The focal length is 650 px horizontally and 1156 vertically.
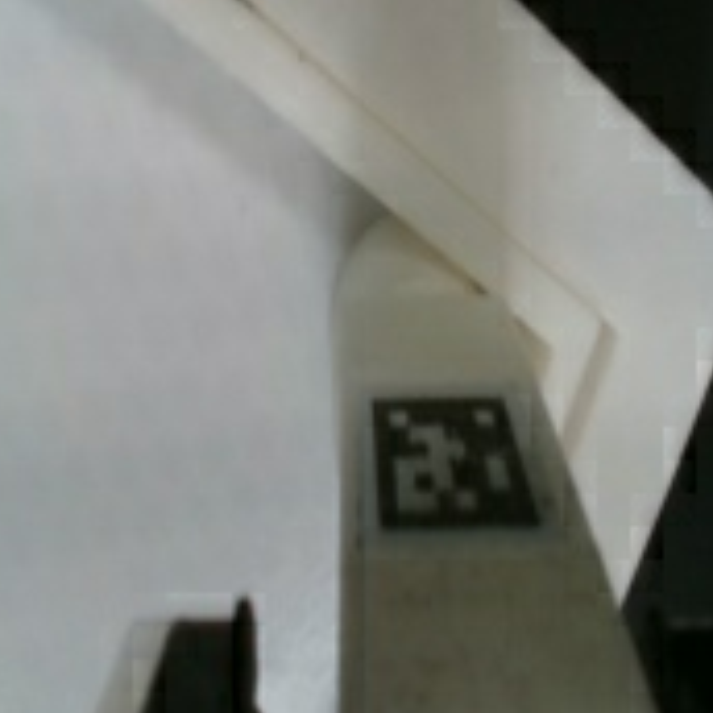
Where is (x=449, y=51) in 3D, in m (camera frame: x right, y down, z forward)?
(0.015, -0.028, 0.104)

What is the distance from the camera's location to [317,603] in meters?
0.159

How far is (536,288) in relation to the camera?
115 mm

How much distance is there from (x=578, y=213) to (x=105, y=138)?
9.1 centimetres

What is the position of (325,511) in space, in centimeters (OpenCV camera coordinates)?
(-0.7, 2.0, 15.3)

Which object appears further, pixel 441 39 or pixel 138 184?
pixel 138 184

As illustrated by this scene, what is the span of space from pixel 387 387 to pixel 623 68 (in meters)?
0.075

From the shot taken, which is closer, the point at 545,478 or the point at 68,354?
the point at 545,478

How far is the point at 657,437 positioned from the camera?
0.402ft

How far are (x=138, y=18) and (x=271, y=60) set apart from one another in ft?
0.123

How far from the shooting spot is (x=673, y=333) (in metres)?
0.118

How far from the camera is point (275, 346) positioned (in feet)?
0.471

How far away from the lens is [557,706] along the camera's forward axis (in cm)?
6.0

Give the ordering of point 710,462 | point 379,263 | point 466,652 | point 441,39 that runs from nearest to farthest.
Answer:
point 466,652 → point 441,39 → point 379,263 → point 710,462

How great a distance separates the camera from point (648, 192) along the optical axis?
11.1cm

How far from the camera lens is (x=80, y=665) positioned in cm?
16.1

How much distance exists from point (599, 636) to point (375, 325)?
5.1cm
